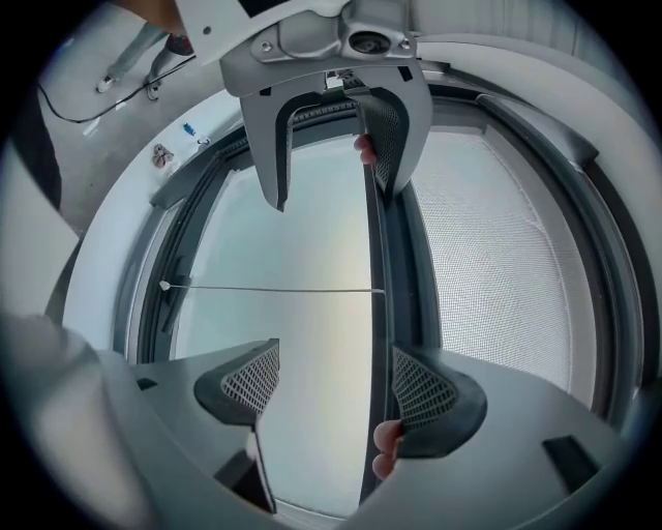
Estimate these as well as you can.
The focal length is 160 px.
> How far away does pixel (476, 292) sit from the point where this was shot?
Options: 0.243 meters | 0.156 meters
0.156 meters
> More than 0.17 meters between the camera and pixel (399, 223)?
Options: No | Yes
No
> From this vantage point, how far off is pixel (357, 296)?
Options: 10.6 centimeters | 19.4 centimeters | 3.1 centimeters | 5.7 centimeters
19.4 centimeters
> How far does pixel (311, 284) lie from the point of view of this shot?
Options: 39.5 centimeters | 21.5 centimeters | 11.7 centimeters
21.5 centimeters
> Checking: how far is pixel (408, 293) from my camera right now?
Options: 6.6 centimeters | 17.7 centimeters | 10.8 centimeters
10.8 centimeters
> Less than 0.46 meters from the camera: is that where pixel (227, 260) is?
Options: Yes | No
Yes
